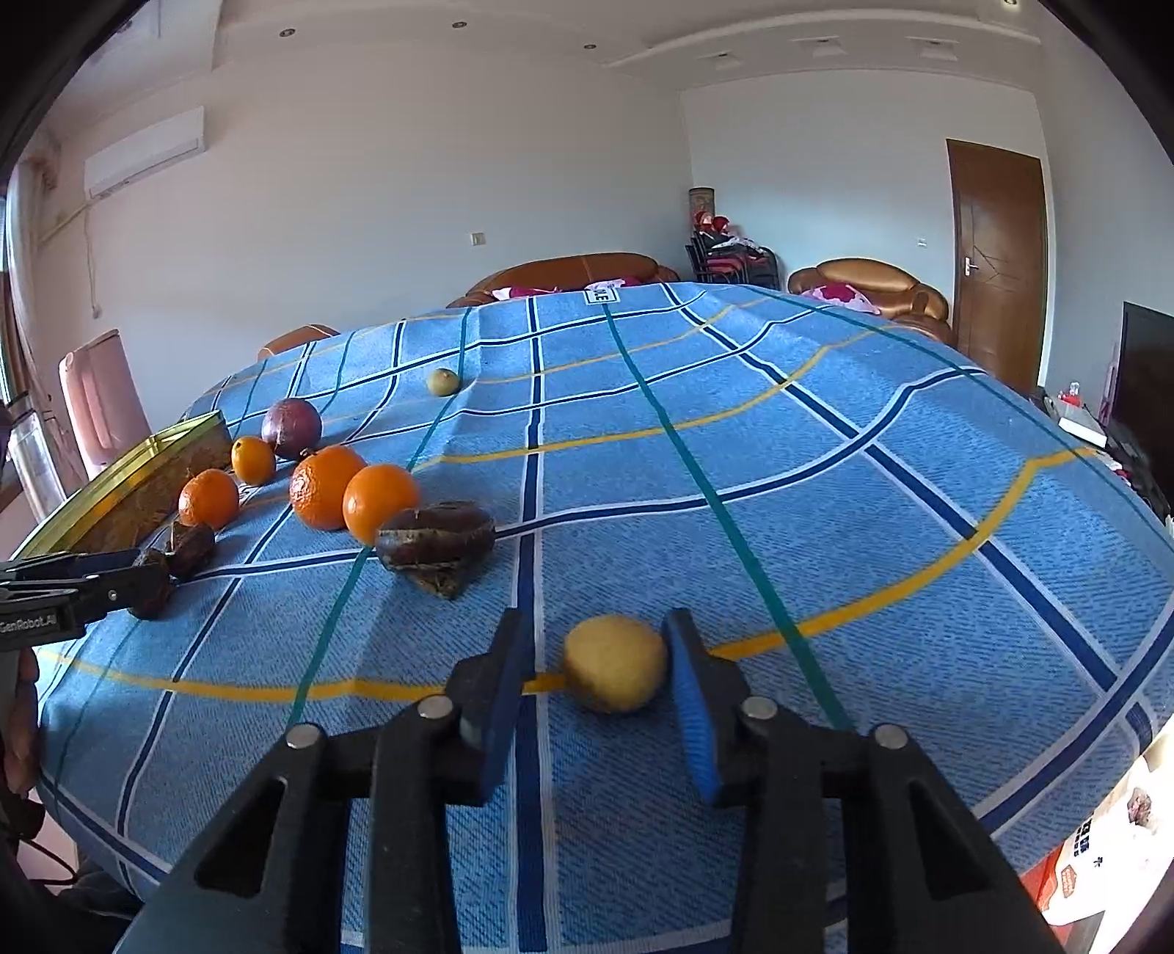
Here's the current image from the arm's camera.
Input: Determine the physical width of the yellow-brown round fruit at (613, 657).
A: 2.5 cm B: 5.5 cm
Output: A
Input: How far is the yellow-brown round fruit at (613, 657) from where the picture was taken?
A: 20.0 cm B: 10.1 cm
Output: B
